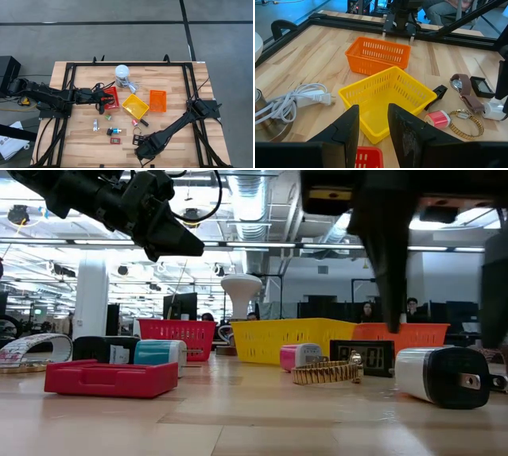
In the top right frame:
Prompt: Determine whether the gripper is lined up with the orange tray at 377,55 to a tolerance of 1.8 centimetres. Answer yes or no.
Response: no

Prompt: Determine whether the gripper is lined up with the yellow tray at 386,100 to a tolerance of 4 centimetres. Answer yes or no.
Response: no

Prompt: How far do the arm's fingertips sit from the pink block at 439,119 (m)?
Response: Distance is 0.220 metres.

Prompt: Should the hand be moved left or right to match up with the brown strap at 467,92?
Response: It's right for the brown strap at 467,92.

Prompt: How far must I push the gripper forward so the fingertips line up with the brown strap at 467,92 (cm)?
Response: I'd say 23.2 centimetres.

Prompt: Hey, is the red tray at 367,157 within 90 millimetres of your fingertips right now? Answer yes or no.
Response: no

